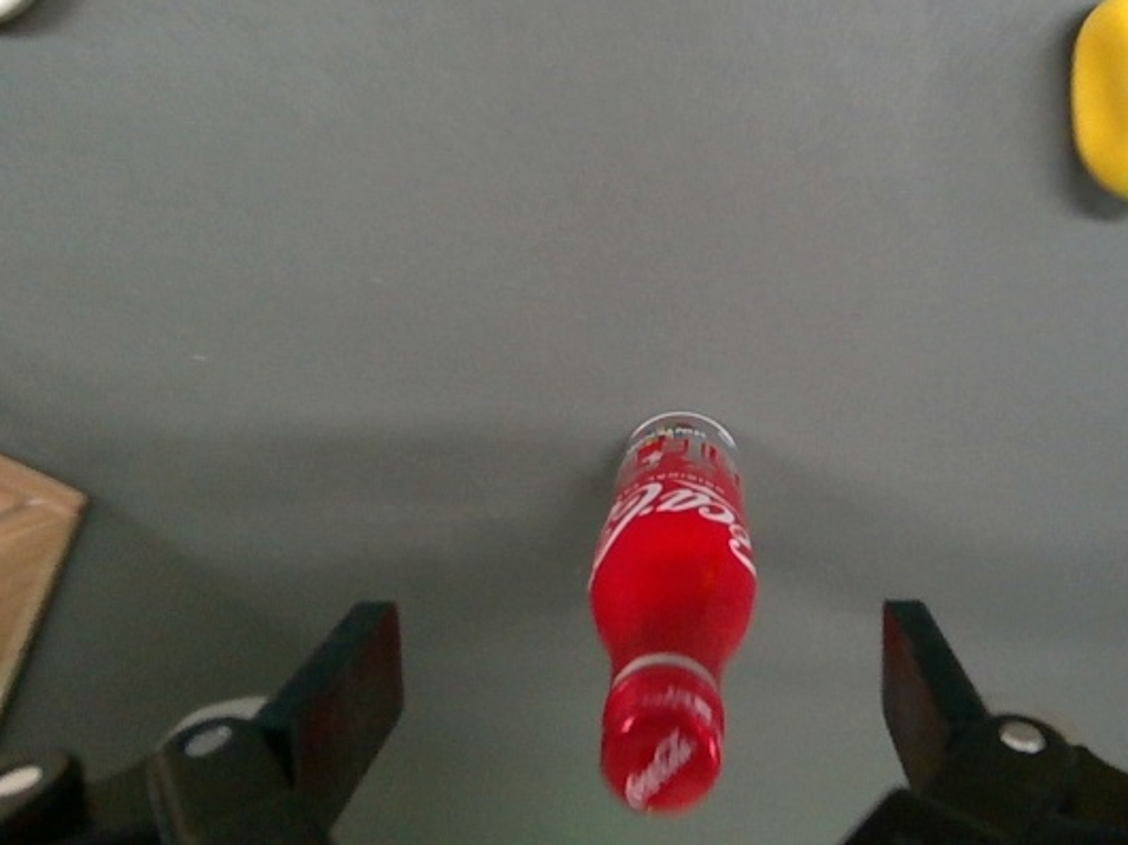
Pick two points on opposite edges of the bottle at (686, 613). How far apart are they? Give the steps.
Actual span ≈ 4.2 cm
Edge pixels: (591, 613), (753, 613)
Apparent span = 753 - 591 = 162 px
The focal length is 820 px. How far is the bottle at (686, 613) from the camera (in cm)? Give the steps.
Depth = focal length × actual span / apparent span = 820 × 4.2 / 162 = 21.3 cm
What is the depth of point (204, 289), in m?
0.337
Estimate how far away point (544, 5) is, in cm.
31.8
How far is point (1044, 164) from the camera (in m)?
0.333
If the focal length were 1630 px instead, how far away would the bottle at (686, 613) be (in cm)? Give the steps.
Depth = focal length × actual span / apparent span = 1630 × 4.2 / 162 = 42.3 cm
